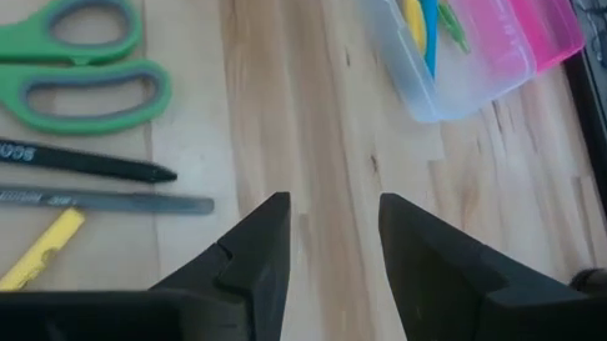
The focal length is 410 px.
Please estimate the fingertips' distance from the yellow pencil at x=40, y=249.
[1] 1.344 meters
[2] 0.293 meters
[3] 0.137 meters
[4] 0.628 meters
3
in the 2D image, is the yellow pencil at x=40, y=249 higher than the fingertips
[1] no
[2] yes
1
